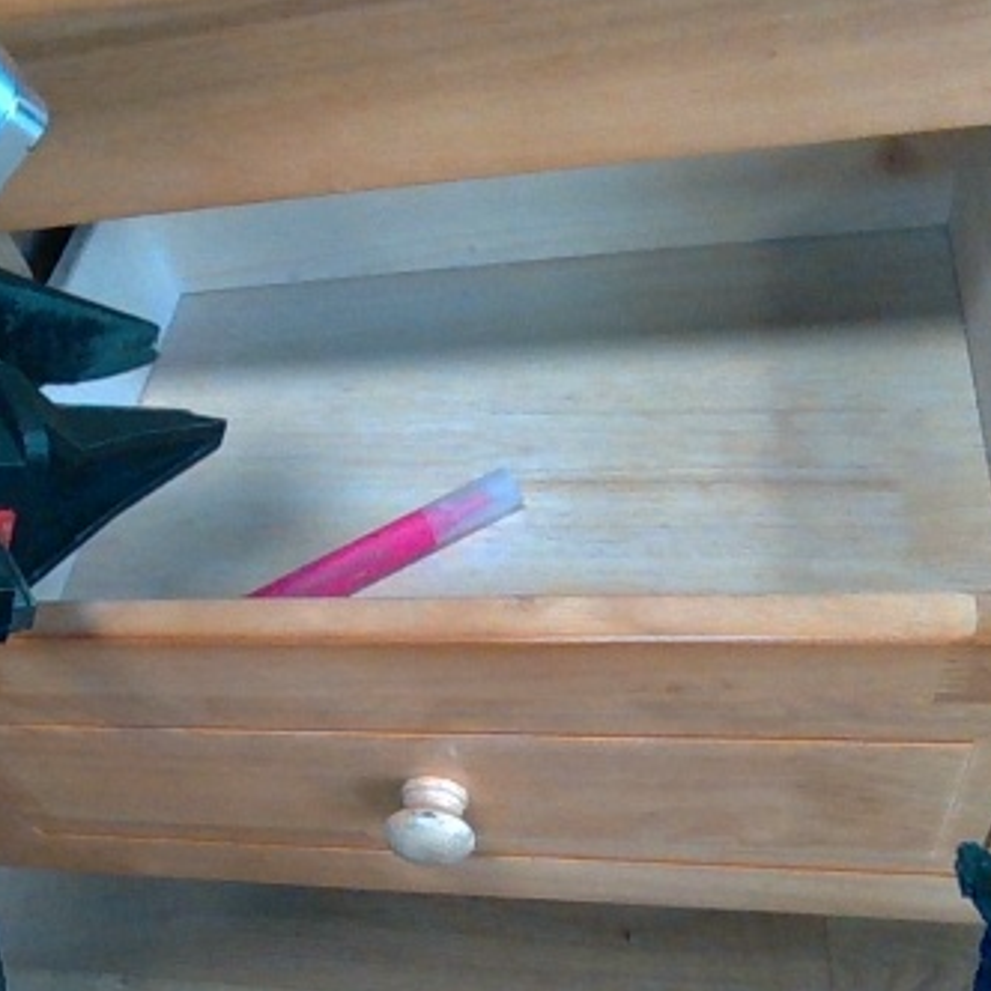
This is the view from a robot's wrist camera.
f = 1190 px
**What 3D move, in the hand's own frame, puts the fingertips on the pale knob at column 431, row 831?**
0.3 in right; 4.9 in down; 6.9 in forward

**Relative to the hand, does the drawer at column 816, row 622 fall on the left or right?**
right

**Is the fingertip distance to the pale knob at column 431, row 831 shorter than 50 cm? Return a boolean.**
true

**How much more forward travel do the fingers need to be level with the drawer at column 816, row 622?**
5.8 in

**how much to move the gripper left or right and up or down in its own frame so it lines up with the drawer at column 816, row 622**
3.4 in right; 1.8 in down

